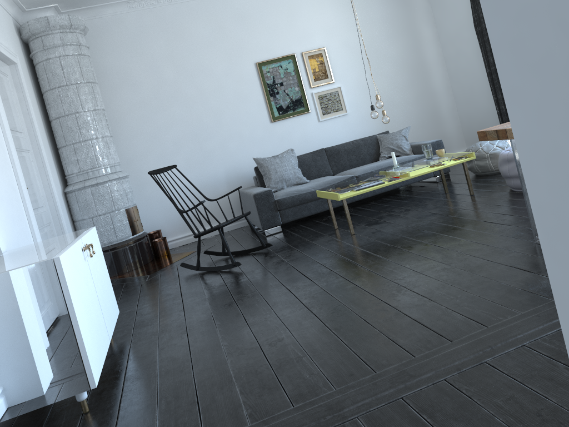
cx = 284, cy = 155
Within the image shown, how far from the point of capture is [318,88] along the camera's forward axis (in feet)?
21.9

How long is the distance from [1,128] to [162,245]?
244 centimetres

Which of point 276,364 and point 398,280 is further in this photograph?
point 398,280

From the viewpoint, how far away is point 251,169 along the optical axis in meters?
6.41

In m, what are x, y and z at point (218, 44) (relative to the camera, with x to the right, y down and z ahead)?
(-0.86, -1.43, 6.35)

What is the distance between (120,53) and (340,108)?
2947 millimetres

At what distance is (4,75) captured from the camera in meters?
4.55

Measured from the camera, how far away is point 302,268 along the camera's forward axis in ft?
12.0

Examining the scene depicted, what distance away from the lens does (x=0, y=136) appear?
372 centimetres

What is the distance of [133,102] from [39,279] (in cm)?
419

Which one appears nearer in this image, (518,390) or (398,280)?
(518,390)

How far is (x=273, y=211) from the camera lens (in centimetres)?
528

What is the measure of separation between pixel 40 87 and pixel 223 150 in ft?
7.49

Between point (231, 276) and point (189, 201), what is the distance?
2.37m

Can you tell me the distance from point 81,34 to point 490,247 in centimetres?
478

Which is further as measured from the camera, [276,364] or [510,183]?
[510,183]

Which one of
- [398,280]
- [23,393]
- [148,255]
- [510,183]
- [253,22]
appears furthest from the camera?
[253,22]

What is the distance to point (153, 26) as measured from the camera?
6.16 m

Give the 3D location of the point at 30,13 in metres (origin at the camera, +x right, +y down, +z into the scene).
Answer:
(-2.87, -1.60, 5.55)

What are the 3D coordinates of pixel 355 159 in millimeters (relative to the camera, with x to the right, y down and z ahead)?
(910, 60, 6282)

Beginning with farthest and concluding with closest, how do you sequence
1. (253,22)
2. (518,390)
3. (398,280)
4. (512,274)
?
(253,22)
(398,280)
(512,274)
(518,390)

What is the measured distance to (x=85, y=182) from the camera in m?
5.30

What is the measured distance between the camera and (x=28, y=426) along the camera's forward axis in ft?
7.41
